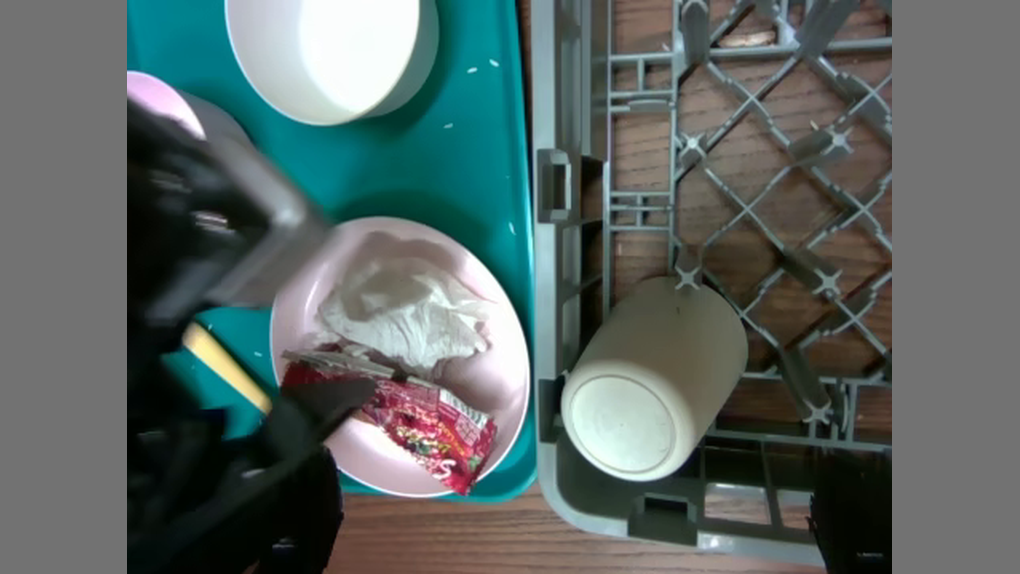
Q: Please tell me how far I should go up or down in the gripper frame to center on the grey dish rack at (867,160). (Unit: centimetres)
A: up: 2.0
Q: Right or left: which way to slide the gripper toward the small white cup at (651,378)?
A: right
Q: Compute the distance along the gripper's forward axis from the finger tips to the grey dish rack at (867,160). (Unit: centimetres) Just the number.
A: 19.6
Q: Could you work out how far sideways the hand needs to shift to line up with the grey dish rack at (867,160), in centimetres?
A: right: 14.8
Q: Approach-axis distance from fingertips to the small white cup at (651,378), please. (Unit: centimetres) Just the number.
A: 9.4
